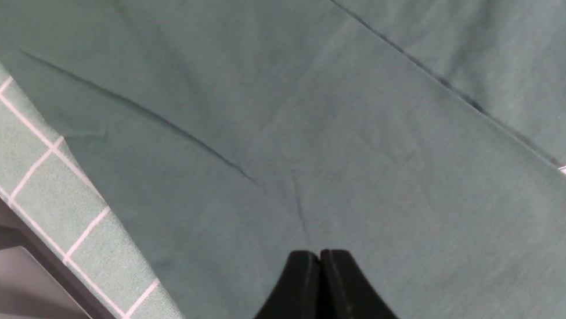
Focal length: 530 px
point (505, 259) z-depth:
25.5 cm
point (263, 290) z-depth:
28.3 cm
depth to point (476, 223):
25.7 cm
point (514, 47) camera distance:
26.1 cm
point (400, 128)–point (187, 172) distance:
11.8 cm
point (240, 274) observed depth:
28.5 cm
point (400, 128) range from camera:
26.9 cm
